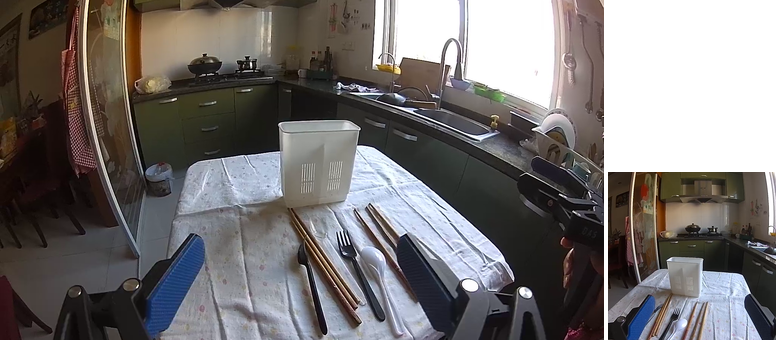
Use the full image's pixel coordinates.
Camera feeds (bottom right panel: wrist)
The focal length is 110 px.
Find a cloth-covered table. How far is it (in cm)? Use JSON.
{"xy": [728, 323], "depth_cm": 31.9}
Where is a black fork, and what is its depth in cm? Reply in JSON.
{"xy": [669, 325], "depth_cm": 30.9}
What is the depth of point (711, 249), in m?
2.070
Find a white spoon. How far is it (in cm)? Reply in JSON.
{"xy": [672, 335], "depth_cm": 27.2}
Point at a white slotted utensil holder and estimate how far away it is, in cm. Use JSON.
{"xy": [685, 276], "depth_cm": 43.6}
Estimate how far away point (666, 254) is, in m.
2.093
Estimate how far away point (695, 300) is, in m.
0.439
